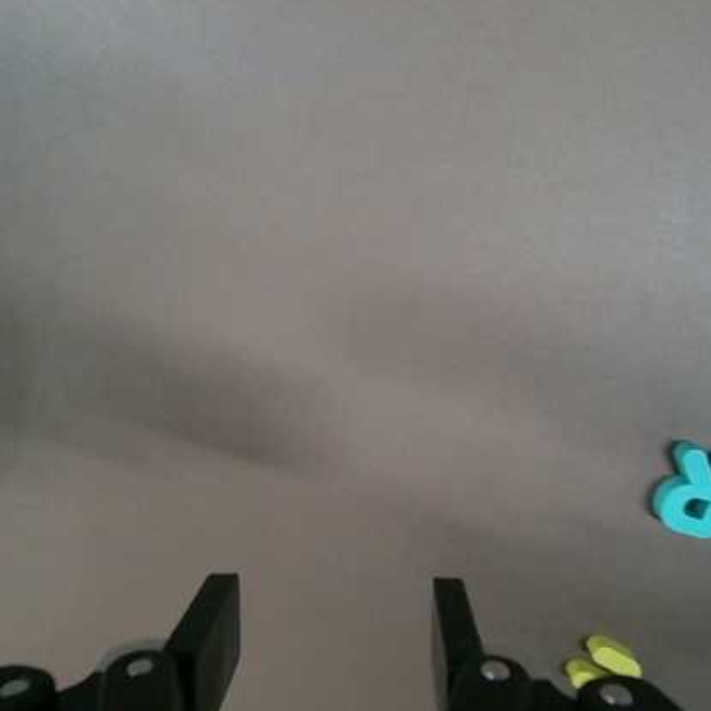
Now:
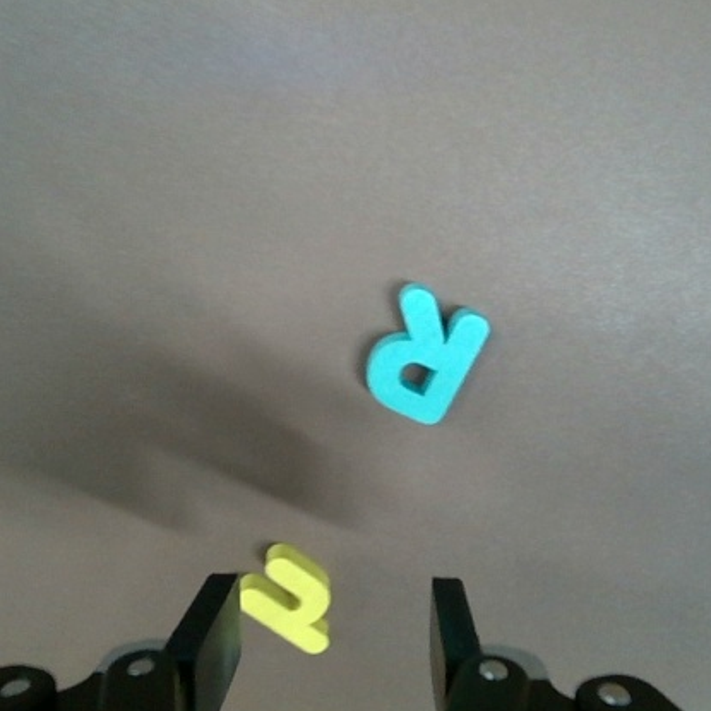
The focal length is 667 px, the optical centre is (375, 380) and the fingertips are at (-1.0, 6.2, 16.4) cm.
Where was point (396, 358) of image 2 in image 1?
[680, 498]
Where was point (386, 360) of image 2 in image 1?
[672, 500]
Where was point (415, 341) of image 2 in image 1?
[693, 484]
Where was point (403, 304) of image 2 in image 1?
[683, 461]
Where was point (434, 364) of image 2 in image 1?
[708, 497]
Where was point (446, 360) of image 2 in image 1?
out of view
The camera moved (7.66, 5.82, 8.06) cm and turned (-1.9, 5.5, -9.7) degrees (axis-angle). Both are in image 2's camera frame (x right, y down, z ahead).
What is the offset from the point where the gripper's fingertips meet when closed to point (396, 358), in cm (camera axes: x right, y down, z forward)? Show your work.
Same point in image 1: (680, 498)
Lens distortion: small
Without the rotation = (680, 498) rotated by (1.9, -5.5, 9.7) degrees = (583, 514)
Disparity in x = 583 - 396 = 187 px
Pixels from centre = 583 - 375 = 208 px
Depth = (focal length * move right - pixels from centre * move ahead) / disparity = (667 * 7.66 - 208 * 8.06) / 187 = (5109.22 - 1676.48) / 187 = 3432.74 / 187 = 18.4 cm
Right of the camera = (x - centre x) * depth / focal length = (396 - 375) * 18.4 / 667 = 0.6 cm
Down from the camera = (y - centre y) * depth / focal length = (358 - 380) * 18.4 / 667 = -0.6 cm
From the fingertips = (right, down, depth) - fingertips = (0.6, -0.6, 18.4) - (-1.0, 6.2, 16.4) = (1.6, -6.8, 2.0) cm
Between the fingers? no
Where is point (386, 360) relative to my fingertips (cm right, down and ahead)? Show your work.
Same point in image 1: (672, 500)
Lens distortion: small
Without the rotation = (672, 500) rotated by (1.9, -5.5, 9.7) degrees = (576, 515)
Disparity in x = 576 - 386 = 190 px
Pixels from centre = 576 - 375 = 201 px
Depth = (focal length * move right - pixels from centre * move ahead) / disparity = (667 * 7.66 - 201 * 8.06) / 190 = (5109.22 - 1620.06) / 190 = 3489.16 / 190 = 18.4 cm
Right of the camera = (x - centre x) * depth / focal length = (386 - 375) * 18.4 / 667 = 0.3 cm
Down from the camera = (y - centre y) * depth / focal length = (360 - 380) * 18.4 / 667 = -0.6 cm
From the fingertips = (right, down, depth) - fingertips = (0.3, -0.6, 18.4) - (-1.0, 6.2, 16.4) = (1.3, -6.8, 2.0) cm
Between the fingers? no
